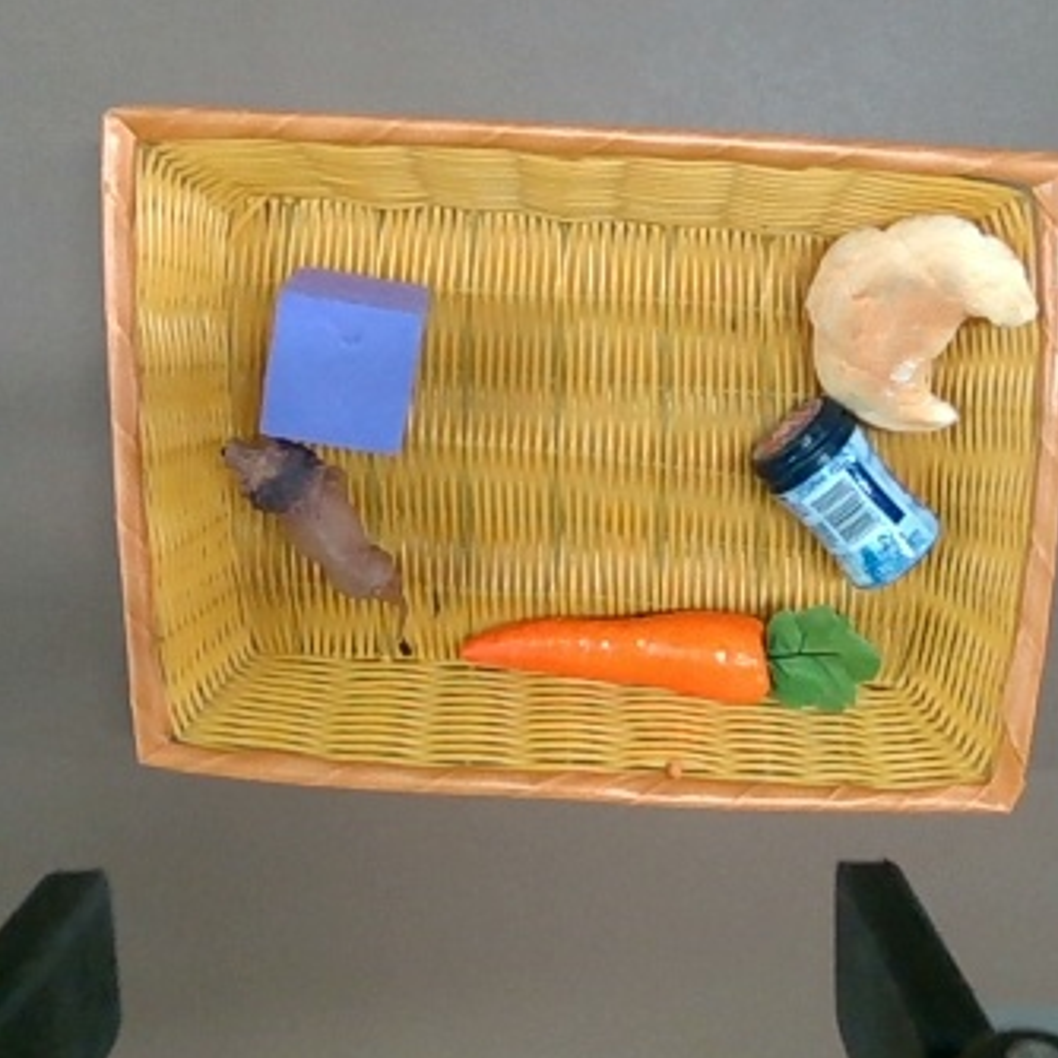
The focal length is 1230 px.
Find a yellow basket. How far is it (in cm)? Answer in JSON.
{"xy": [622, 274], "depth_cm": 55.7}
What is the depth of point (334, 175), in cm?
52.2
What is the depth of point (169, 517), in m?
0.531
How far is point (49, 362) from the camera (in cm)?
57.3
